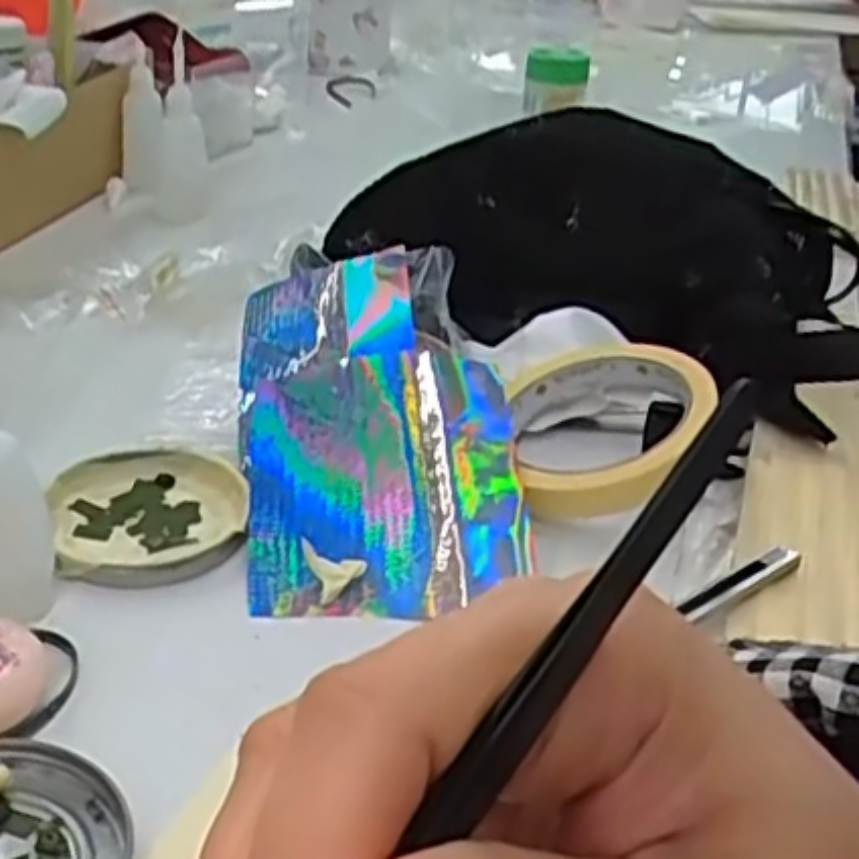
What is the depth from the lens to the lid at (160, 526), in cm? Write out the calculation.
Edge pixels: (50, 515), (249, 515)
True span parallel to the image plane ≈ 7.6 cm
Span in the image = 249 - 50 = 199 px
Focal length ≈ 1150 px
Distance from the camera = focal length · true span / span in the image = 1150 · 7.6 / 199 = 43.9 cm
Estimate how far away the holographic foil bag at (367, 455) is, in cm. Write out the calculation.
Edge pixels: (395, 249), (395, 619)
True span parallel to the image plane ≈ 14.8 cm
Span in the image = 619 - 249 = 370 px
Distance from the camera = focal length · true span / span in the image = 1150 · 14.8 / 370 = 46.0 cm
